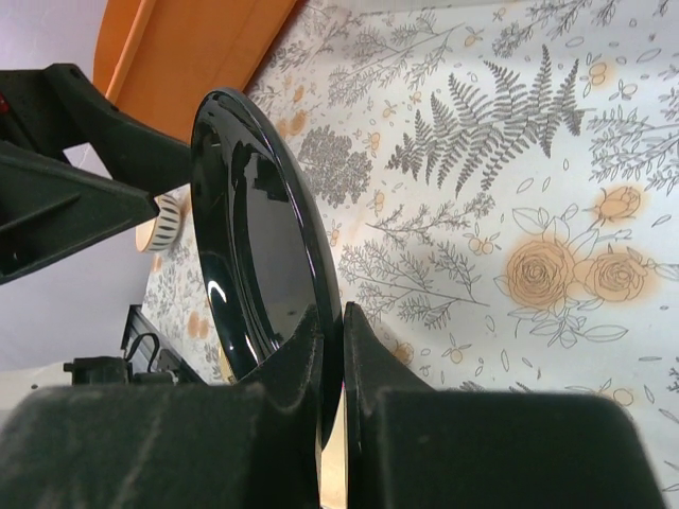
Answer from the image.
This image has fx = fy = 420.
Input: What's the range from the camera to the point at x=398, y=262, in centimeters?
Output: Relative to the camera, the point at x=398, y=262 sits at a depth of 33.4 cm.
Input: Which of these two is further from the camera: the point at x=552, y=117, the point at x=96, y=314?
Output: Between the point at x=552, y=117 and the point at x=96, y=314, the one lying at greater depth is the point at x=96, y=314.
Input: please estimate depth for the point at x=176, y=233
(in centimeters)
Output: The distance between the camera and the point at x=176, y=233 comes out to 70.5 cm.
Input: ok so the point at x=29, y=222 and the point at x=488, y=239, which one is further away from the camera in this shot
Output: Between the point at x=488, y=239 and the point at x=29, y=222, the one that lies farther from the camera is the point at x=488, y=239.
